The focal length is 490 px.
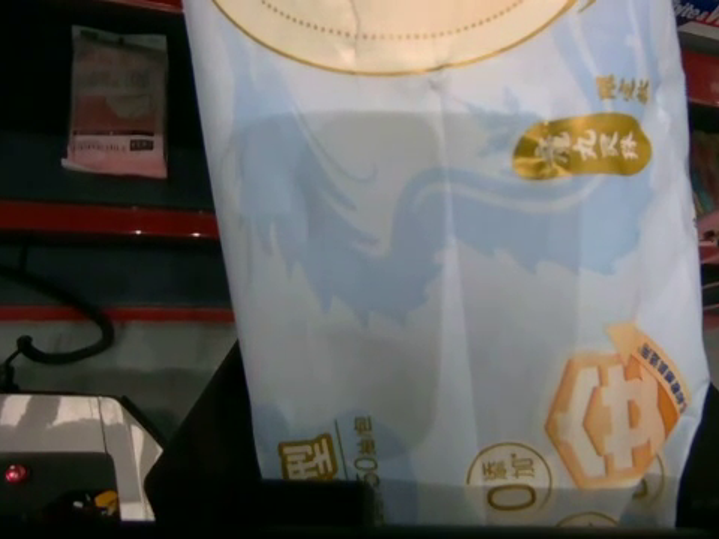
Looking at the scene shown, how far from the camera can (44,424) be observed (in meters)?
0.879

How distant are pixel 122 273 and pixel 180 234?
0.404m

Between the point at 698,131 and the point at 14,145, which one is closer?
the point at 14,145

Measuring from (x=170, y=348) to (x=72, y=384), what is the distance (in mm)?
193

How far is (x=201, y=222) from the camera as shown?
27.71 inches

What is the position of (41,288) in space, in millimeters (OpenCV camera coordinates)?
(-608, 36, 988)

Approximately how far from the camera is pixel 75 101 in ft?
2.164

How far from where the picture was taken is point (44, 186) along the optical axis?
2.153ft

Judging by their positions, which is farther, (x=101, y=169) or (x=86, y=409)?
(x=86, y=409)

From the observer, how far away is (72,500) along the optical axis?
33.33 inches

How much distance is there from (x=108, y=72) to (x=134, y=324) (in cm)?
57.5

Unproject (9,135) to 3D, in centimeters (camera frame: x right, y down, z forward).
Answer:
(-44.7, -17.2, 66.4)

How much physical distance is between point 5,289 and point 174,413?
0.397 metres

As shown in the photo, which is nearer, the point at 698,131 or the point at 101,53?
the point at 101,53

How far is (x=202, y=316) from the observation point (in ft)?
3.533

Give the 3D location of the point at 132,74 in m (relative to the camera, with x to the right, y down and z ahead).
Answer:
(-0.306, -0.265, 0.686)

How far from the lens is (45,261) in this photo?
39.76 inches

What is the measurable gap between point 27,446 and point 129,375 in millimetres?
234

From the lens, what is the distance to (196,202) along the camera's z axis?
27.34 inches

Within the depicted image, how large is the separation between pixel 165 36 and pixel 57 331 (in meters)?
0.666

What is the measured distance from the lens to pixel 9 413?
88.5 centimetres
